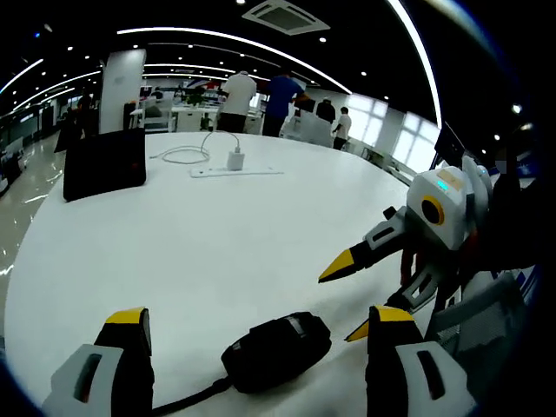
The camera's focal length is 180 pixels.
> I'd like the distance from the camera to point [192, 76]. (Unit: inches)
It's roughly 184.3 in from the lens.
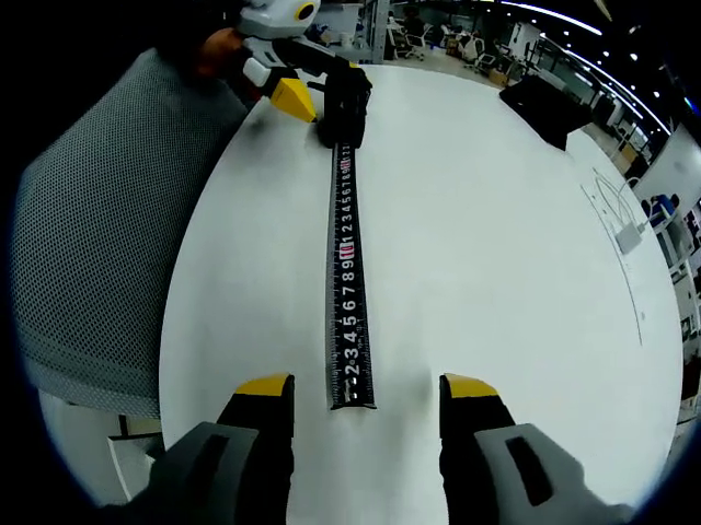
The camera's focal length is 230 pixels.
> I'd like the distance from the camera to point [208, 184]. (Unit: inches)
It's roughly 8.4 in from the lens.
